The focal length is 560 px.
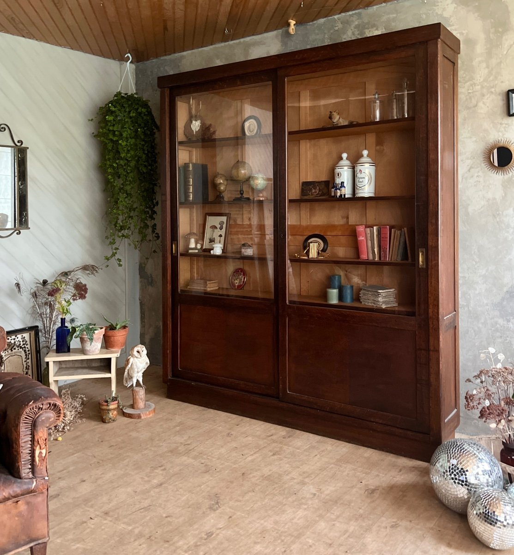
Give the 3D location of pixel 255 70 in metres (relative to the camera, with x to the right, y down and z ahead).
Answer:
(-0.01, -1.43, 3.87)

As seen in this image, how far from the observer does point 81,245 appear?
496 cm

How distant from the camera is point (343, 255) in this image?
3779 mm

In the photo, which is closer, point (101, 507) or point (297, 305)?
point (101, 507)

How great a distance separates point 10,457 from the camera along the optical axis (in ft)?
7.52

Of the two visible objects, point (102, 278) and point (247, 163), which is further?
point (102, 278)

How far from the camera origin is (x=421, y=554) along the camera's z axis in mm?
2424

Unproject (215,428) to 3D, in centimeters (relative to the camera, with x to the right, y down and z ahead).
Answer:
(-28, 105, 387)

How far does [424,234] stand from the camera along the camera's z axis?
3.29 meters

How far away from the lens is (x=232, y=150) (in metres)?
4.14

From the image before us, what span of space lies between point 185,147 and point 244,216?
0.76 meters

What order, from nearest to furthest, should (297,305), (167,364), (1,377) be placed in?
(1,377) → (297,305) → (167,364)

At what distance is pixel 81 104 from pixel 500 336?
3.85 meters

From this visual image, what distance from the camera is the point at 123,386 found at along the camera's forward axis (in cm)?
482

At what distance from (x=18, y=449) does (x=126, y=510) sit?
788 millimetres

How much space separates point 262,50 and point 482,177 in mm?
2016

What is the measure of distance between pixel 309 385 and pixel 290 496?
977 mm

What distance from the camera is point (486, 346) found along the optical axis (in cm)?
360

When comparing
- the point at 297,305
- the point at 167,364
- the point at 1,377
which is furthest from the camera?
the point at 167,364

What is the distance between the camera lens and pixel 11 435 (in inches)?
89.8

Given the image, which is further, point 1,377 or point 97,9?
point 97,9

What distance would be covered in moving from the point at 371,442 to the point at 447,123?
2.03 m

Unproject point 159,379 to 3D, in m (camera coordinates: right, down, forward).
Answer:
(-0.88, 0.92, 5.04)
